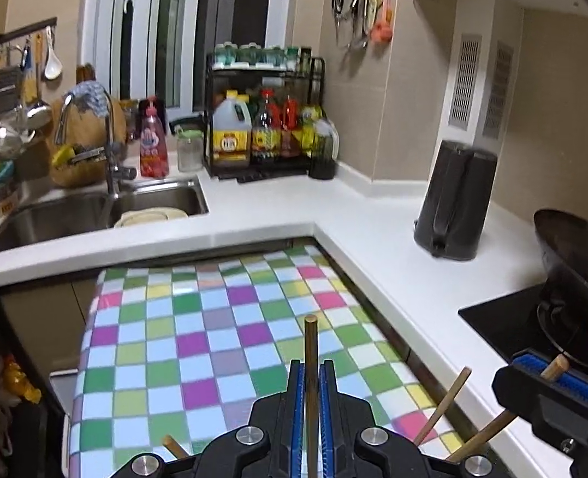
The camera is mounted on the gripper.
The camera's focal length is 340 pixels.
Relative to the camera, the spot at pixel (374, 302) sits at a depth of 22.7 inches.
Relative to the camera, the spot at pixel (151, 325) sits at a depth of 20.2 inches.
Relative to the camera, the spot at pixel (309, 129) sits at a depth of 45.0 inches.
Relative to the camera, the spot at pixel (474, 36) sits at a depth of 28.7 inches.
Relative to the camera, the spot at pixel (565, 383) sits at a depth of 3.1 inches.
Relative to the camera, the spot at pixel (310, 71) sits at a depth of 43.6 inches.
